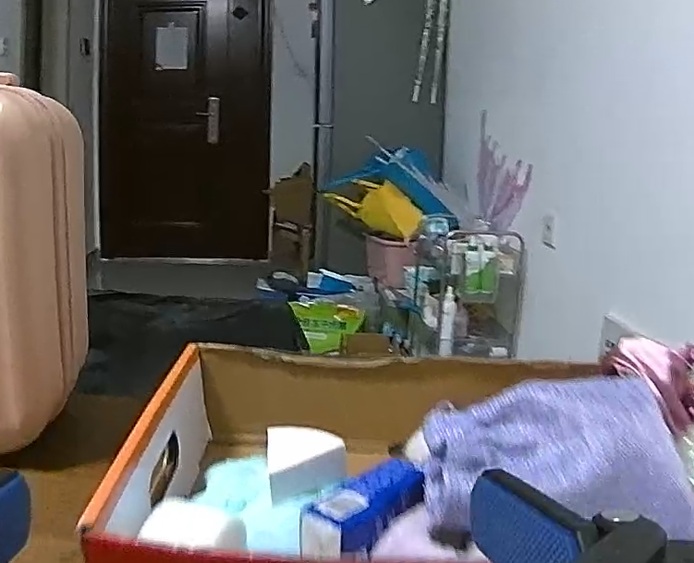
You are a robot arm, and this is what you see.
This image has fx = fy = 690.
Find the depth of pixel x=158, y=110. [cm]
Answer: The camera is 445.9 centimetres from pixel x=158, y=110.
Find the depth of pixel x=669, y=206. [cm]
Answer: The camera is 123.7 centimetres from pixel x=669, y=206.
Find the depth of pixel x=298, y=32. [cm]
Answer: The camera is 446.4 centimetres from pixel x=298, y=32.
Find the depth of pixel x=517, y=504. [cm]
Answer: The camera is 12.4 centimetres from pixel x=517, y=504.
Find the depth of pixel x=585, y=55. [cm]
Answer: The camera is 158.4 centimetres from pixel x=585, y=55.
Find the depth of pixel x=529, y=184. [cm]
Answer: The camera is 198.9 centimetres from pixel x=529, y=184.
